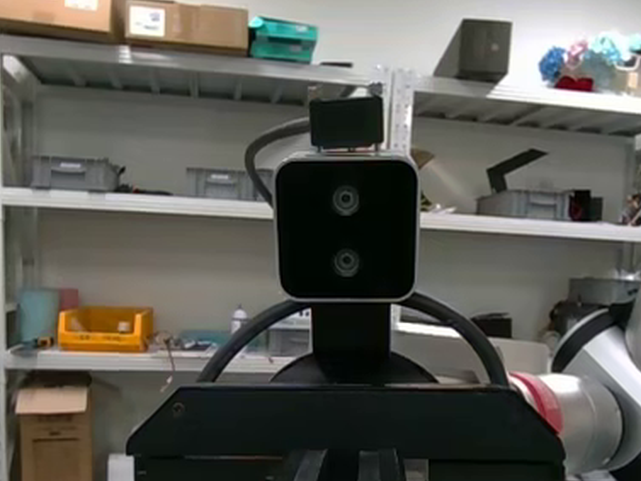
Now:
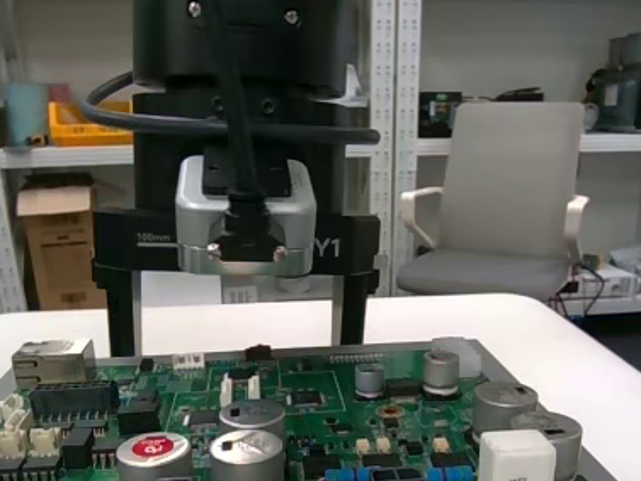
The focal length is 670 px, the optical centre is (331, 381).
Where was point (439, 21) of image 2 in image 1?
[419, 255]
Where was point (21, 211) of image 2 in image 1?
[19, 409]
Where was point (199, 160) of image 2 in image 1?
out of view
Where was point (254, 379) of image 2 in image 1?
out of view
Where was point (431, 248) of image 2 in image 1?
hidden
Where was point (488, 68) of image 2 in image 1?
[462, 296]
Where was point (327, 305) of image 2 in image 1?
out of view
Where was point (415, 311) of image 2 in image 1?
out of view
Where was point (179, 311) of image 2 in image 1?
out of view
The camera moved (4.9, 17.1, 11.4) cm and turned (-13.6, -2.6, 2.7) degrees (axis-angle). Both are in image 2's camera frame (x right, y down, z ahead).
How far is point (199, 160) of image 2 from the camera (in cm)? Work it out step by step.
In image 1: out of view, so can't triangulate
Depth ≈ 22.0 cm
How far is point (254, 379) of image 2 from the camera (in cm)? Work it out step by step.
In image 1: out of view, so can't triangulate
Depth ≈ 24.7 cm
